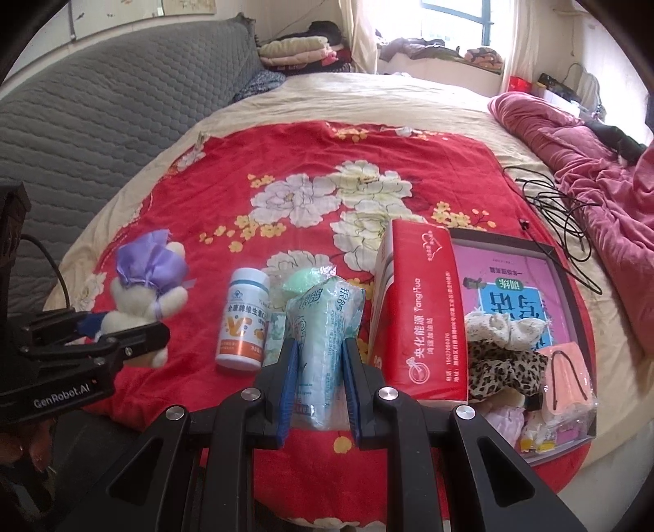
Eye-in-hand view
In camera coordinates, pixel (295, 227) has a depth of 14.5 in.
As far as I can tell, pixel (423, 300) is 7.6 in from the camera.
The vector from pixel (399, 170) to pixel (295, 227) has a length of 10.3 in.
The camera sees pixel (453, 207) at a depth of 15.2 in.
The estimated depth of pixel (171, 392) from the camera is 8.9 in.
The estimated depth of pixel (500, 230) from the camera is 13.6 in.
The z-distance from the camera to pixel (399, 170) is 18.1 in.
The distance from the camera to pixel (260, 104) is 34.0 in.
